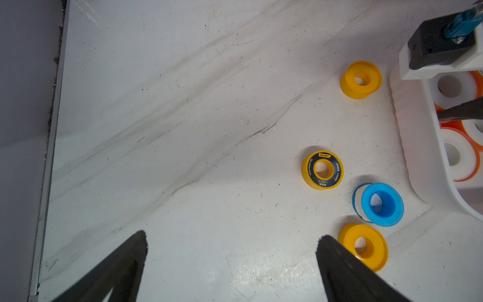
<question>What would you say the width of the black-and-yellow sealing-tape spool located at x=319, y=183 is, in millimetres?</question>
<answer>59</answer>
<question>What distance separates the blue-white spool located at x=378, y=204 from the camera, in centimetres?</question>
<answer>25.0</answer>
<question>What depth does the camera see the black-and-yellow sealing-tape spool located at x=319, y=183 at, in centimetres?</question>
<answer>24.5</answer>
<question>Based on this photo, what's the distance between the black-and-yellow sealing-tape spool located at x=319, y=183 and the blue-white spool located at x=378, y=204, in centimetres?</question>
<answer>9.4</answer>
